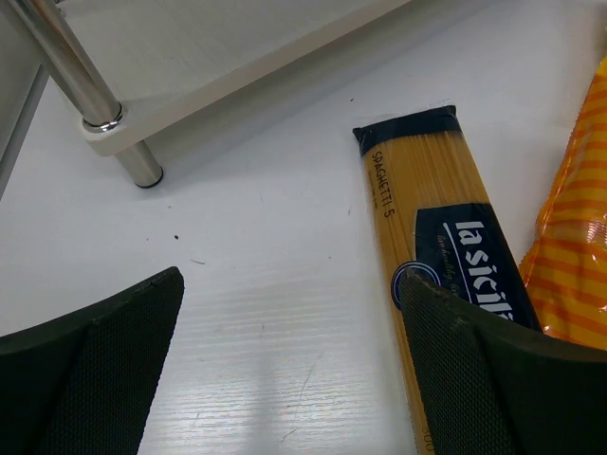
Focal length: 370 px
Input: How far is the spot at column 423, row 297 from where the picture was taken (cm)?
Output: 11.5 cm
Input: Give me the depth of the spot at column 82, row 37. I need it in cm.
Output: 30.4 cm
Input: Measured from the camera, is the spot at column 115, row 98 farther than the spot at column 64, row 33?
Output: yes
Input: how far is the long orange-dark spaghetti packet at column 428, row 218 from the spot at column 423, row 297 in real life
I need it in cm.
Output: 13.3 cm
